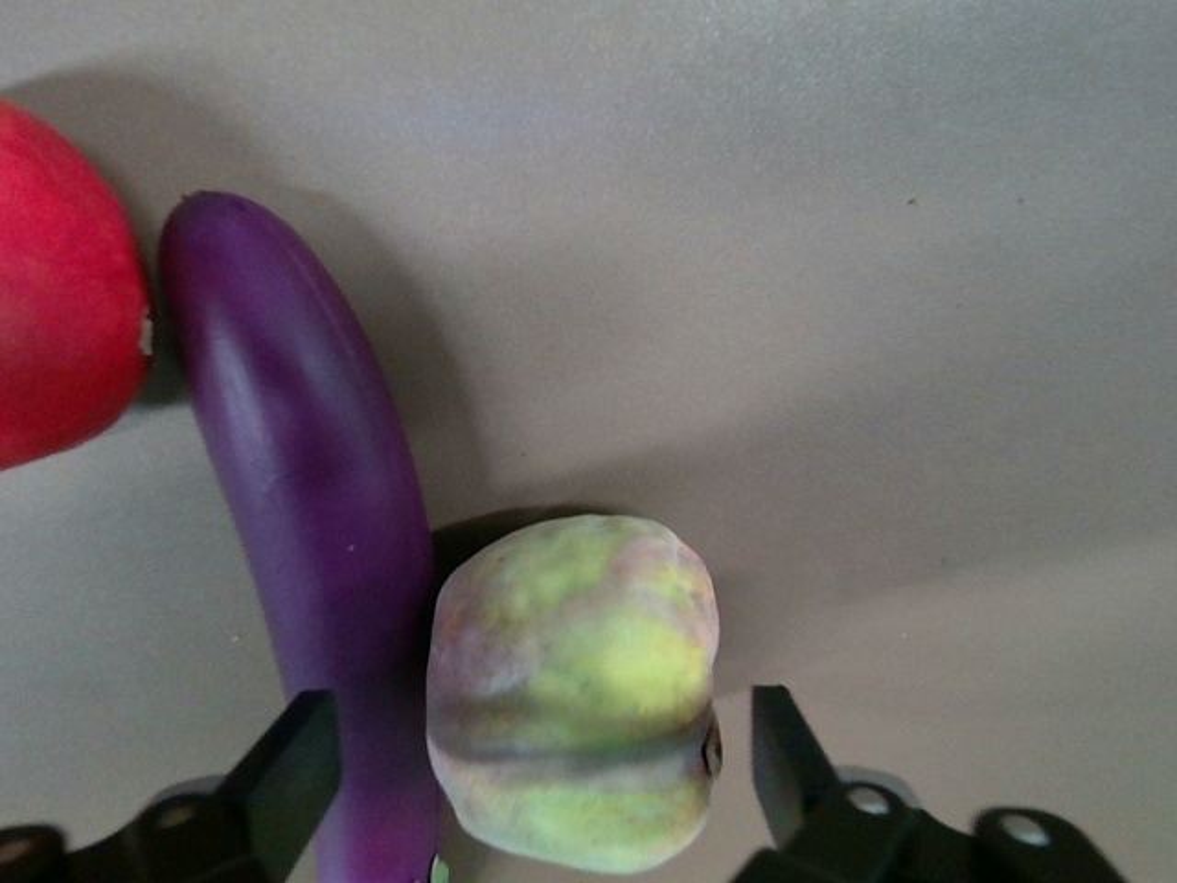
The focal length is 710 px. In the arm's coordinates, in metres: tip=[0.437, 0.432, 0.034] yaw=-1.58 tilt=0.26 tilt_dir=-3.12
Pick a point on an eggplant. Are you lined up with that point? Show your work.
Eggplant: pixel (304, 517)
Going straight down, the gripper lands at: (546, 703)
Gap right in the picture ≈ -0.048 m
Gap up in the picture ≈ 0.049 m
Picture right, in the arm's axes = (cos(yaw), sin(yaw)) = (cos(-1.58), sin(-1.58)) = (-0.009, -1.000)
Picture up, in the arm's axes = (-sin(yaw), cos(yaw)) = (1.000, -0.009)
Move = gap right × picture right + gap up × picture up = -0.048 × (-0.009, -1.000) + 0.049 × (1.000, -0.009) = (0.049, 0.048) m
Target = tip + move = (0.437, 0.432) + (0.049, 0.048) = (0.486, 0.480) m
Distance to move = √(0.049² + 0.048²) = 0.069 m
Lined up (within 0.02 m)? 0.069 ≥ 0.02, so no
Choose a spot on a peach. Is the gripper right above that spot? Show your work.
Peach: pixel (574, 690)
Going straight down, the gripper lands at: (546, 703)
Gap right in the picture ≈ 0.008 m
Gap up in the picture ≈ 0.020 m
Picture right, in the arm's axes = (cos(yaw), sin(yaw)) = (cos(-1.58), sin(-1.58)) = (-0.009, -1.000)
Picture up, in the arm's axes = (-sin(yaw), cos(yaw)) = (1.000, -0.009)
Move = gap right × picture right + gap up × picture up = 0.008 × (-0.009, -1.000) + 0.020 × (1.000, -0.009) = (0.020, -0.008) m
Target = tip + move = (0.437, 0.432) + (0.020, -0.008) = (0.457, 0.424) m
Distance to move = √(0.020² + (-0.008)²) = 0.022 m
Lined up (within 0.02 m)? 0.022 ≥ 0.02, so no
